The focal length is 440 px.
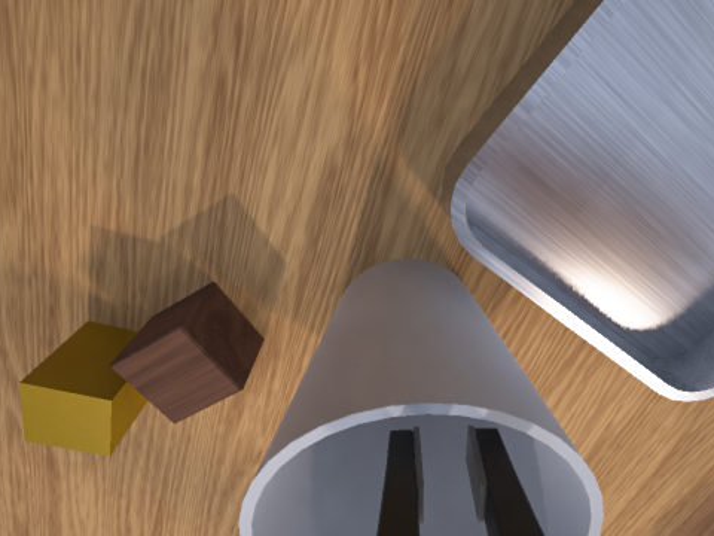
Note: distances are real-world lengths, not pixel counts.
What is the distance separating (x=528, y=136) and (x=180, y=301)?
0.514 feet

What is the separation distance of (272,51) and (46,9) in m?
0.072

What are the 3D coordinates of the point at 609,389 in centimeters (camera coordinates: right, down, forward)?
(12.7, 6.1, 20.7)

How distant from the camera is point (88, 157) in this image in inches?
6.81

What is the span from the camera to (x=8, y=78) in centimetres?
16.3

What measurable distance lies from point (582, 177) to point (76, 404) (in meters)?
0.209

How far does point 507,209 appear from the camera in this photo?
0.548 ft

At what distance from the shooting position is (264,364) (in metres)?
0.212

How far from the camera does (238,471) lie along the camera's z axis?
0.246m

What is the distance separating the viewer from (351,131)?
0.530 ft

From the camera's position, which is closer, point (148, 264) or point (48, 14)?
point (48, 14)

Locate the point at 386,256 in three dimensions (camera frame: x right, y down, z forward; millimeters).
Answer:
(13, -5, 183)

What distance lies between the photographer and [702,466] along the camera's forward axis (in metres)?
0.228

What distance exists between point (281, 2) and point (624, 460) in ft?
0.892

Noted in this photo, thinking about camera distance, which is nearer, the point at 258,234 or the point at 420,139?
the point at 420,139

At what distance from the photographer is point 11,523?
27.4cm
